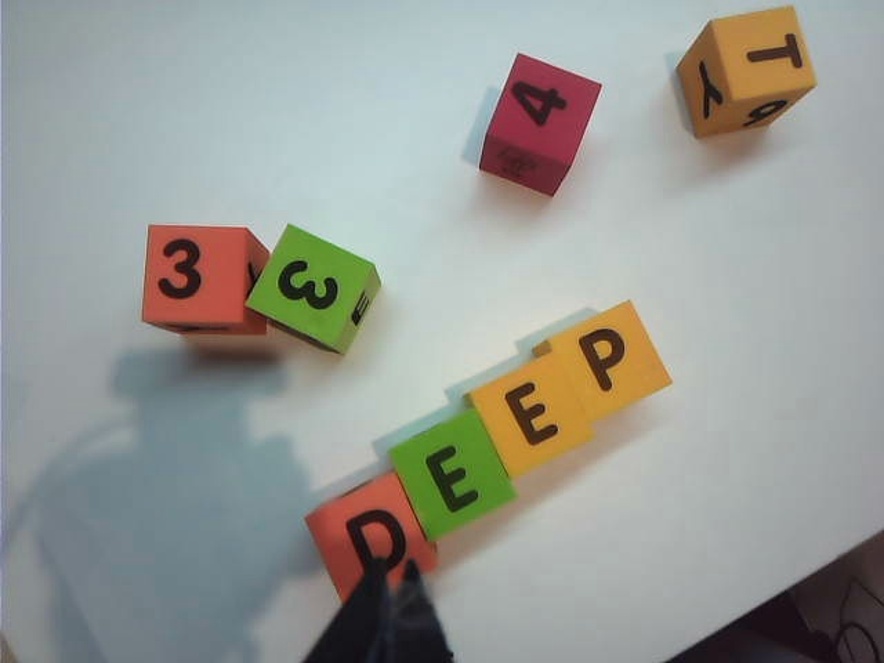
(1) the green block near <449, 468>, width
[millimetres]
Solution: Around 50 millimetres across.
